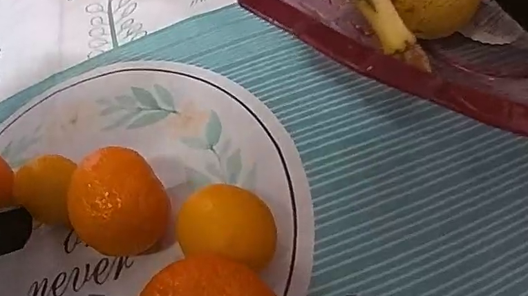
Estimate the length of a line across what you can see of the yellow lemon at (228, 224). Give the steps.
True size ≈ 3.3 cm
Endpoints: (178, 213), (275, 235)
Size in pixels = √((275 - 178)² + (235 - 213)²) = 99 px
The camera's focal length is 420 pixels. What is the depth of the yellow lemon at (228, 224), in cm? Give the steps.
Depth = focal length · true size / size in pixels = 420 · 3.3 / 99 = 14.0 cm
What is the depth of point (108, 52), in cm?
23.8
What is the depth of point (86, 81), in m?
0.23
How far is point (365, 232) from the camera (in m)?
0.15
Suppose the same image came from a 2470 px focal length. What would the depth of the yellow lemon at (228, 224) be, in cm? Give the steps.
Depth = focal length · true size / size in pixels = 2470 · 3.3 / 99 = 82.3 cm
